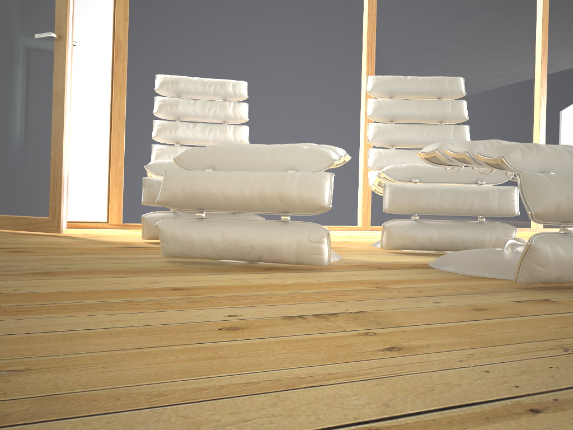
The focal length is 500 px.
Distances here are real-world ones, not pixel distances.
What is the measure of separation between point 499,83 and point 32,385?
4.68m

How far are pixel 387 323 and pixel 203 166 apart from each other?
992mm

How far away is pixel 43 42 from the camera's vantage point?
2568 millimetres

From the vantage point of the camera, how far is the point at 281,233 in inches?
58.7

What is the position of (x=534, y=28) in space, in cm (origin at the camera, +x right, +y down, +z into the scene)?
(232, -160, 463)

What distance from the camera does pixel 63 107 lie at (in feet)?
8.17

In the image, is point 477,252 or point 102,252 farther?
point 102,252

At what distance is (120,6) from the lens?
322 cm

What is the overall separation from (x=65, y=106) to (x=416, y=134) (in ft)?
6.06

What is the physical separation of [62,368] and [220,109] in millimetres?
2533

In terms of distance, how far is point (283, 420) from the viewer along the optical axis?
18.3 inches

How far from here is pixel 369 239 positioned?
2.91 m

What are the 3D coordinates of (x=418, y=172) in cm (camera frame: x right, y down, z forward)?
(58, -12, 217)

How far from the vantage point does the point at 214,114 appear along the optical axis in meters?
3.00

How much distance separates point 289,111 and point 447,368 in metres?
3.20

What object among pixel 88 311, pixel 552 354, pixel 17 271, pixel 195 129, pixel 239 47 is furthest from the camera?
pixel 239 47

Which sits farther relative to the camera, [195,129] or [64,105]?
[195,129]

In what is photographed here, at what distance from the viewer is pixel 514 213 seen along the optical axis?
2070 mm

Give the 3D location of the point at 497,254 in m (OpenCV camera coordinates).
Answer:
(0.67, 0.17, 1.59)

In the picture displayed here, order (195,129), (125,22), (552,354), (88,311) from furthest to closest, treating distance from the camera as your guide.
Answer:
(125,22) > (195,129) > (88,311) > (552,354)

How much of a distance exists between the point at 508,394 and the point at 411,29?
3990 mm

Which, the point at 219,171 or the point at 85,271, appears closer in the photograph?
the point at 85,271

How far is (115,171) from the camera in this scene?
3.22 metres
